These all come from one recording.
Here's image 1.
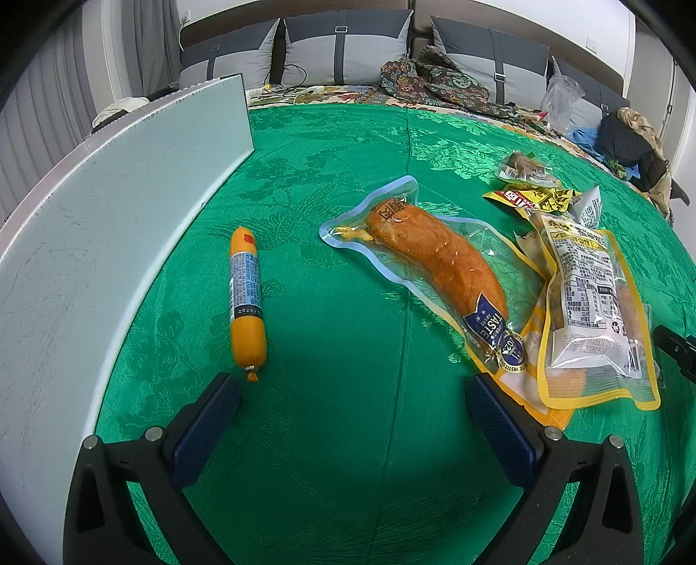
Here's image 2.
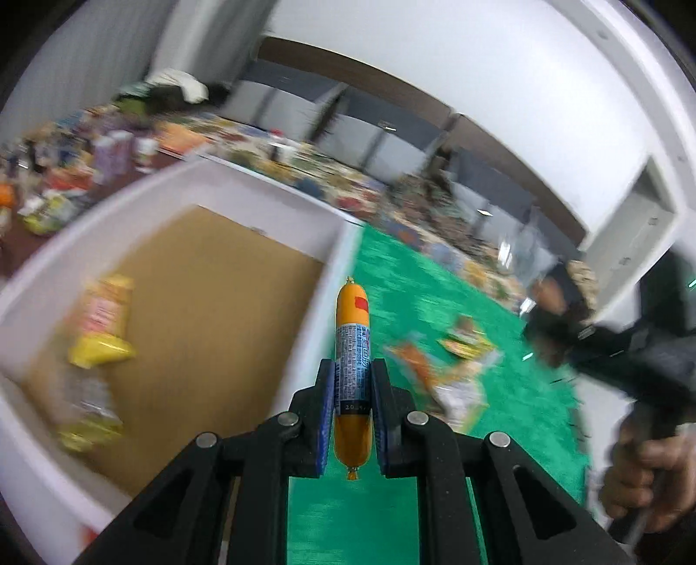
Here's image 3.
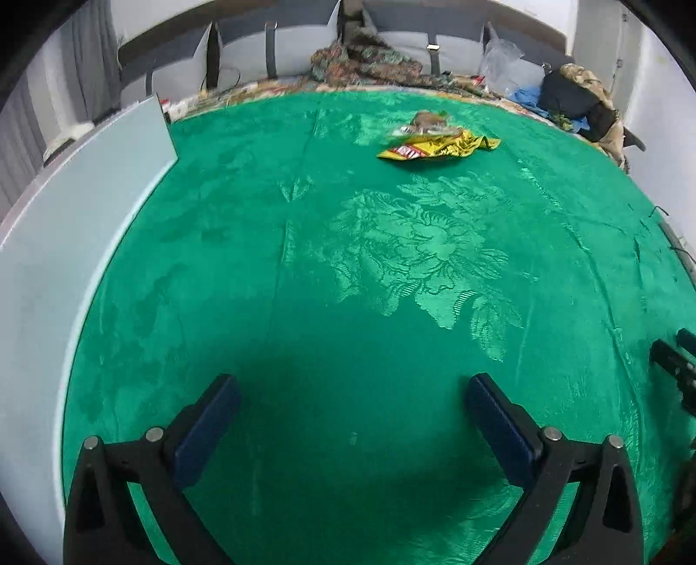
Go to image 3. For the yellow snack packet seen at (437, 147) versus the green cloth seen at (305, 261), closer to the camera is the green cloth.
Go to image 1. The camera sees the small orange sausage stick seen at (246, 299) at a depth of 0.122 m.
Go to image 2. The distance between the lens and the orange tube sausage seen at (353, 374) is 0.111 m.
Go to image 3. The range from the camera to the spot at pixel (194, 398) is 0.110 m.
